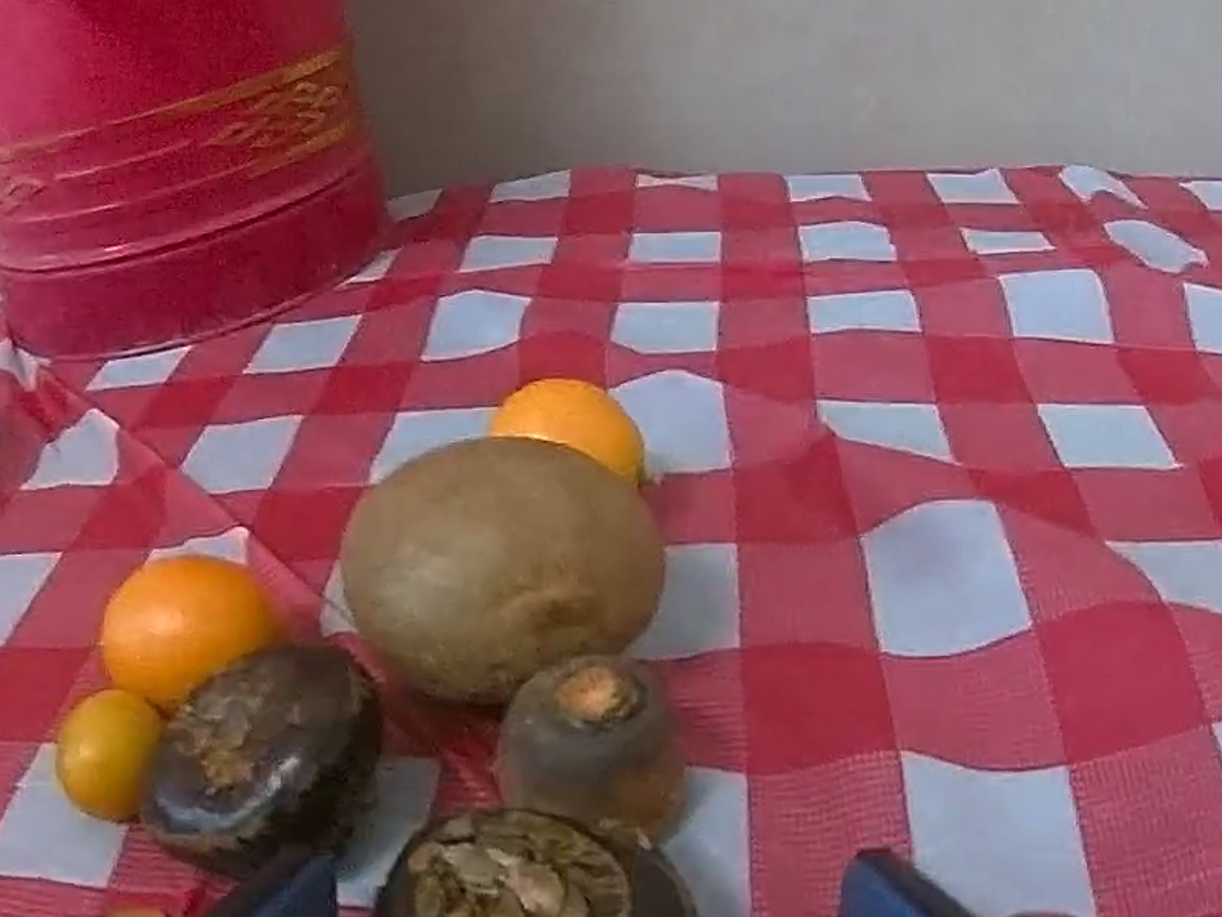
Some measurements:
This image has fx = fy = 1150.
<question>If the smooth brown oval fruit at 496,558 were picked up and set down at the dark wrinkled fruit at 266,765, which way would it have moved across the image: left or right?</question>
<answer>left</answer>
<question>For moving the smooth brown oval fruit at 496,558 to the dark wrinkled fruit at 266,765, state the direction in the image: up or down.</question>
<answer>down</answer>
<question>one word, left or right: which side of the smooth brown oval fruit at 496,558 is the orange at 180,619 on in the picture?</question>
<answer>left</answer>
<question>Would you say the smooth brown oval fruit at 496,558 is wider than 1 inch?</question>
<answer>Yep</answer>
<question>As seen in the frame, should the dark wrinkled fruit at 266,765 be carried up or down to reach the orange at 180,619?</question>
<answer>up</answer>
